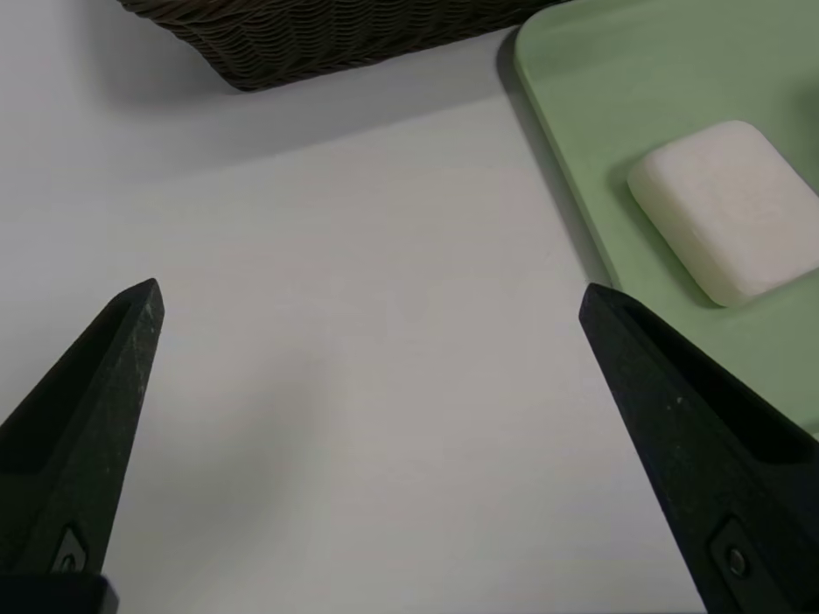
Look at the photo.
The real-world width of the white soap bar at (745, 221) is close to 65 millimetres.
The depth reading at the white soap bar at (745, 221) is 259 millimetres.
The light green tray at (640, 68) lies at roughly 328 millimetres from the camera.
